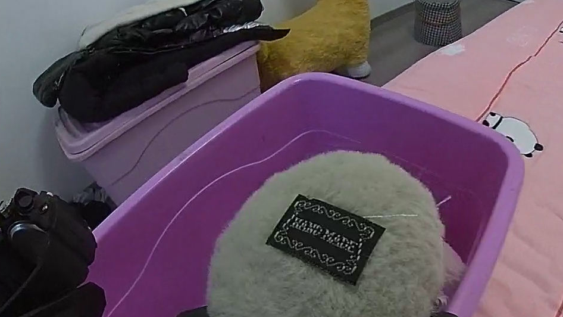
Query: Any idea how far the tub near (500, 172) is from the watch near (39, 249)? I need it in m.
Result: ~0.311 meters
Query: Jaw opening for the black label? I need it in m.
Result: ~0.017 meters
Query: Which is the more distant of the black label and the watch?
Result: The watch
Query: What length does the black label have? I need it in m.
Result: ~0.026 meters
